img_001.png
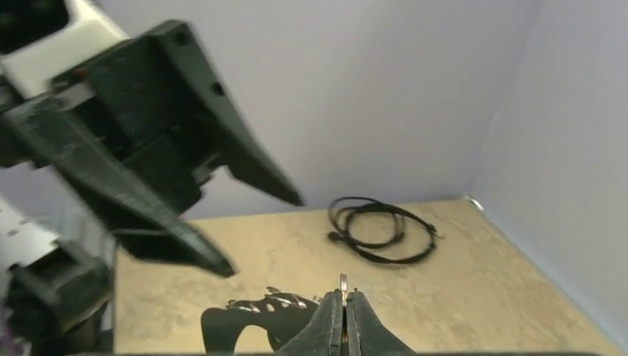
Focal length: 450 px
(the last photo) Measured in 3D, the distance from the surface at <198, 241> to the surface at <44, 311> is 30.7 cm.
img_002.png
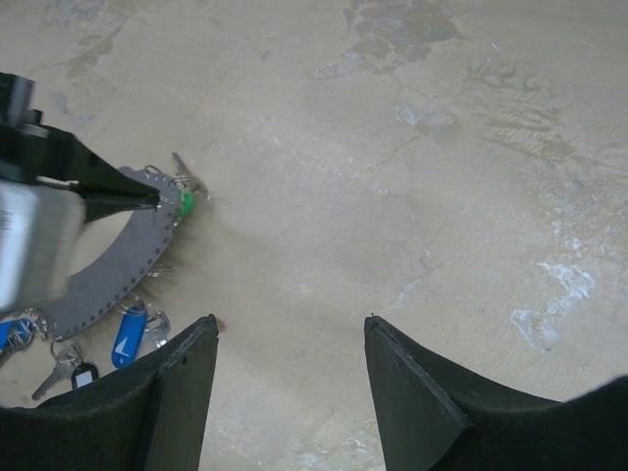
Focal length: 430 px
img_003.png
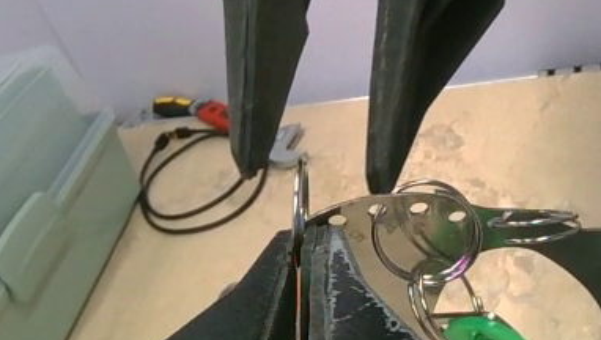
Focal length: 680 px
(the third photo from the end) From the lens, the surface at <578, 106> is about 74.3 cm away.
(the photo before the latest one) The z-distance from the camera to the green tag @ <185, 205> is 33.3 cm.
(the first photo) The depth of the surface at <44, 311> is 43.6 cm.
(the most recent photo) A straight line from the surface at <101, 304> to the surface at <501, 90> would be 48.3 cm long.
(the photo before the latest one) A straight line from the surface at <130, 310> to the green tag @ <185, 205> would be 9.5 cm long.
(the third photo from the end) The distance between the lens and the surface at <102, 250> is 70.3 cm.
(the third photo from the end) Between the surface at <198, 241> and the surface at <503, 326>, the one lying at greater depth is the surface at <503, 326>.
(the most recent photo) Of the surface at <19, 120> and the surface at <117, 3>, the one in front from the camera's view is the surface at <19, 120>.
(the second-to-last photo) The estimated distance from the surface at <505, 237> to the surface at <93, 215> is 25.7 cm.
